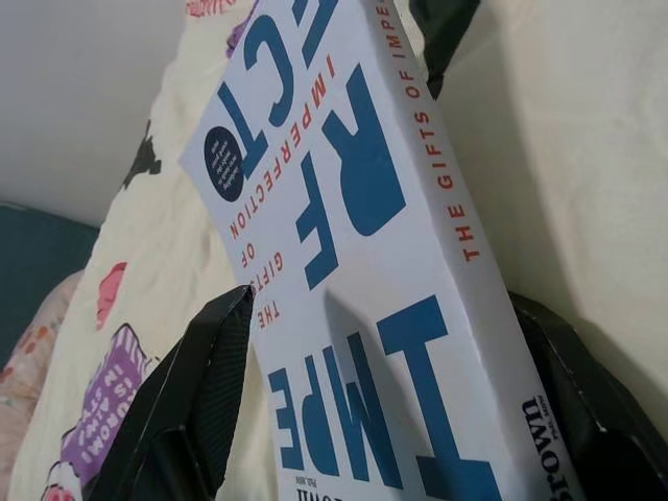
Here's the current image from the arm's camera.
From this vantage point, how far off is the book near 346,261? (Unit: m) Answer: 0.111 metres.
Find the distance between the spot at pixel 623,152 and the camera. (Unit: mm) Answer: 96 millimetres.
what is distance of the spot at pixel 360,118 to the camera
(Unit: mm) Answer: 98 millimetres.
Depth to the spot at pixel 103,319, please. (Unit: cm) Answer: 40.7 centimetres.
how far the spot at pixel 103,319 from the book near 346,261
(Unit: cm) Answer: 37.4 centimetres.
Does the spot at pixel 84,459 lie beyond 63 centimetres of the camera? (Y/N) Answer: N.
